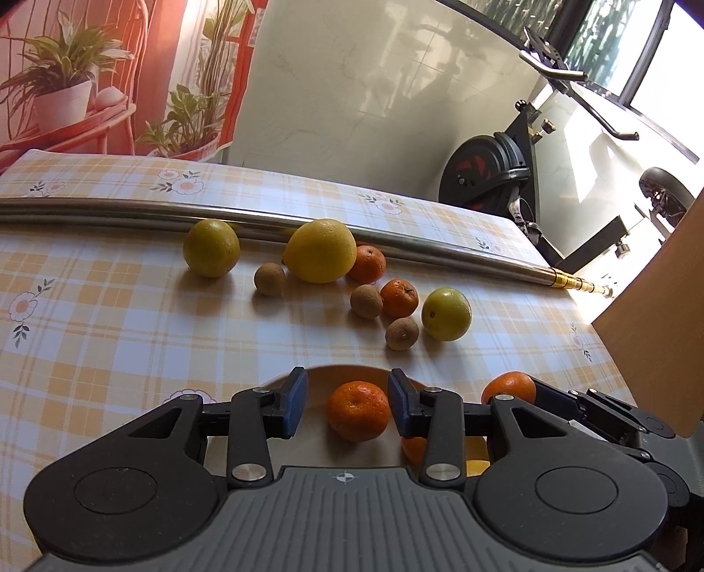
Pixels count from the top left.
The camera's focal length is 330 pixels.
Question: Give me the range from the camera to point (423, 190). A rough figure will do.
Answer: Approx. 160 centimeters

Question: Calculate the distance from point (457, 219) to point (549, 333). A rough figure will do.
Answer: Approx. 24 centimeters

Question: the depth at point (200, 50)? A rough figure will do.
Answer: Approx. 64 centimeters

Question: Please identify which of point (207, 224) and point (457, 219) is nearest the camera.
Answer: Point (207, 224)

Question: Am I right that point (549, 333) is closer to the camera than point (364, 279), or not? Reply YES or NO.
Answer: NO

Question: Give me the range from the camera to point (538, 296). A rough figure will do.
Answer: Approx. 43 centimeters

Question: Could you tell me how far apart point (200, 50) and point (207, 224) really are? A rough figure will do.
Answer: Approx. 78 centimeters

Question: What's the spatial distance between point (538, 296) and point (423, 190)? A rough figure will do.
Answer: Approx. 130 centimeters

